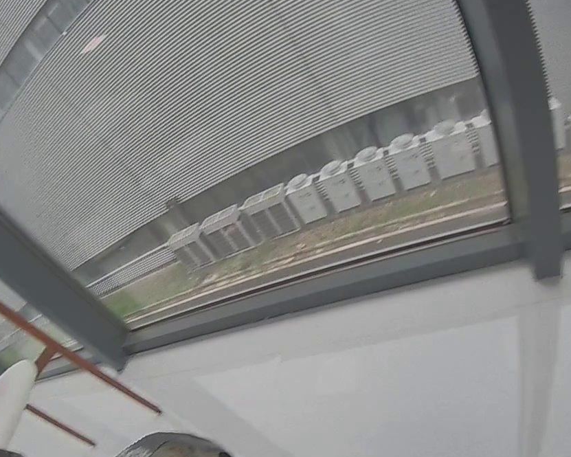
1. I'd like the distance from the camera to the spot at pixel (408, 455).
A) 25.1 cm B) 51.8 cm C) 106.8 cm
B
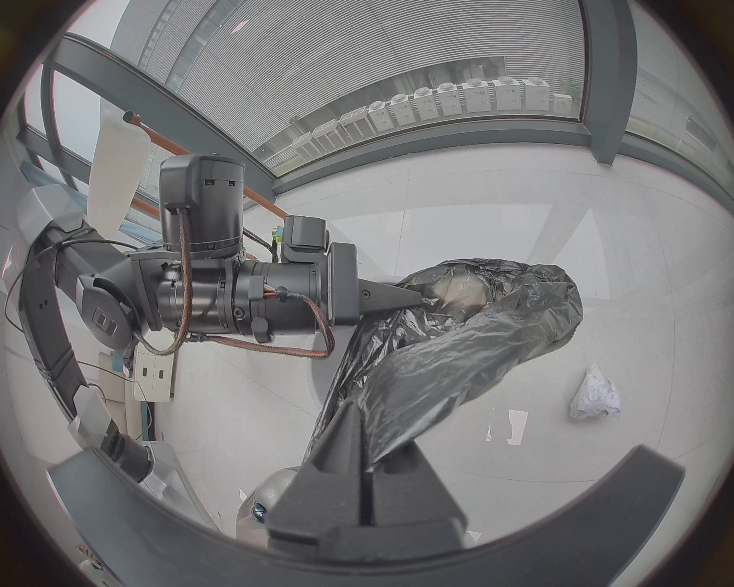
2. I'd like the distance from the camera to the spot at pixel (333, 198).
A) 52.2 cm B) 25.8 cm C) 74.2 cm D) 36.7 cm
C
